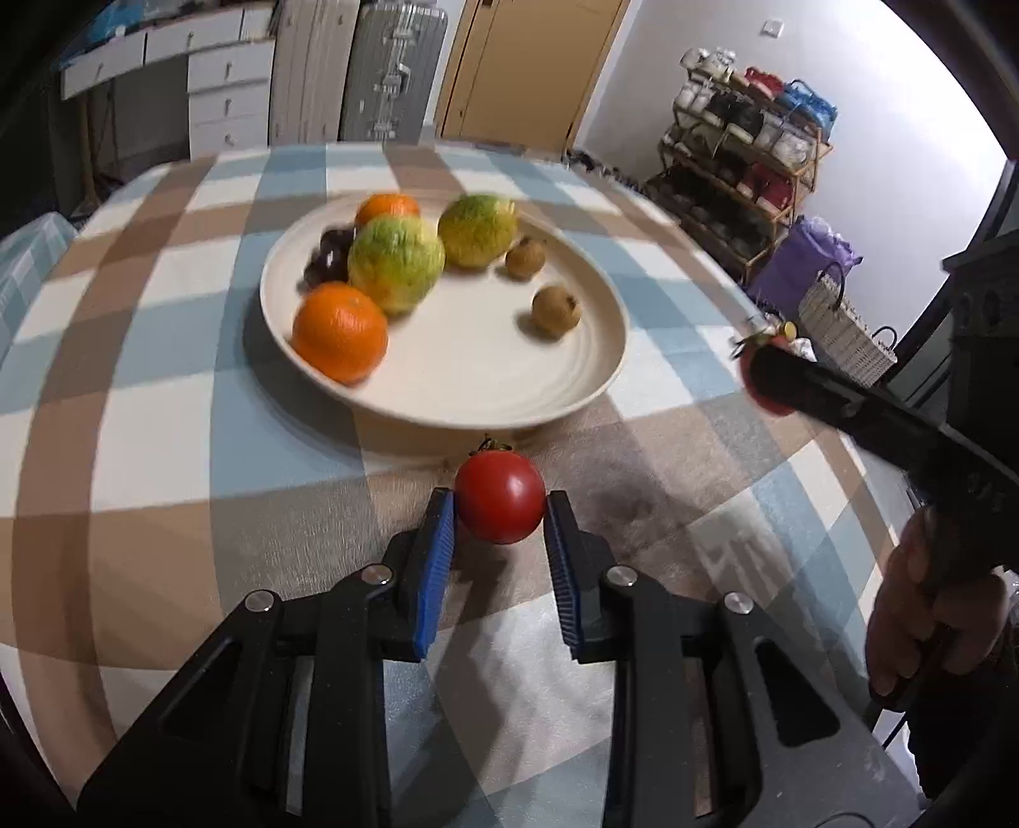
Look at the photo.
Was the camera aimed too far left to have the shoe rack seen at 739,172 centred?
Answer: Yes.
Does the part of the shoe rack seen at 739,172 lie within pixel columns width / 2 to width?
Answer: Yes.
